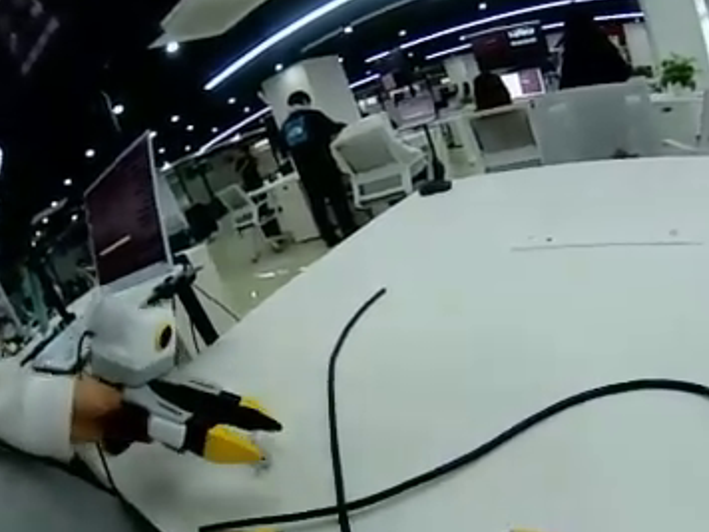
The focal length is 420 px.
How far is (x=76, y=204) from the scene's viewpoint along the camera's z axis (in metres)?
4.239

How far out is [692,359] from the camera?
262mm

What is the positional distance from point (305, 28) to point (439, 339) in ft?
18.238

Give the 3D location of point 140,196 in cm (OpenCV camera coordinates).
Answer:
(-36.9, -13.6, 65.8)

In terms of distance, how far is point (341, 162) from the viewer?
9.611 feet

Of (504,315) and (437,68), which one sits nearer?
(504,315)

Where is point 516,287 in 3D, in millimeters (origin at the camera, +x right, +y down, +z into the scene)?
(199, 22, 490)

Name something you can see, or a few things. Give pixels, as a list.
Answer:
- cable (556, 407)

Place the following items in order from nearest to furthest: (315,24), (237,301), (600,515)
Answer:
(600,515) < (237,301) < (315,24)

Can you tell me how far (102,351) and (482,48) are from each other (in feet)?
10.885

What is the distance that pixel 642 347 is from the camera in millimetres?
304

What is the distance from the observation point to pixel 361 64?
5.884 metres

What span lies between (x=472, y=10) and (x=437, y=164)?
11.543 ft

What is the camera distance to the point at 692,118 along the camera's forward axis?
6.284ft

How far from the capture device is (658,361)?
0.917ft

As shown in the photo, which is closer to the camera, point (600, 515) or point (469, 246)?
point (600, 515)

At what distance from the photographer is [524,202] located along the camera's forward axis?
2.708 feet

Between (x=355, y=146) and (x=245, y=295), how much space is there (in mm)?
1617
